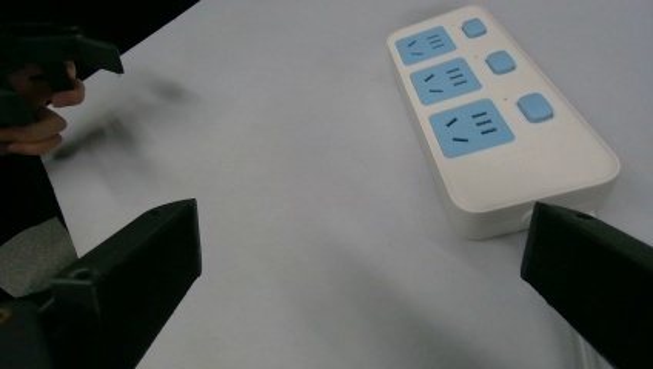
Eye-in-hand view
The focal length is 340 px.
how far away is the strip at pixel [492, 116] from the point at [482, 262]
Answer in mm. Reply in plain English. About 74 mm, straight-line.
Depth of the strip at pixel [492, 116] from the viewer in mm? Reply in plain English. Looks like 172 mm.
I need to know which of the point at [612, 217] and the point at [592, 65] is farther from the camera. Reply in plain English. That would be the point at [592, 65].
What's the camera depth reading for the point at [482, 262] in mm? Reply in plain English. Approximately 159 mm.
Please determine how far apart the point at [612, 217] and the point at [390, 269] are. Answer in mm. Reply in plain English. ~104 mm
What's the range from the camera to the point at [79, 120] in mm? Reply in plain English. Roughly 413 mm from the viewpoint.
Between the point at [164, 271] and the point at [479, 100], what's closest to the camera? Reply in plain English. The point at [164, 271], it seems.
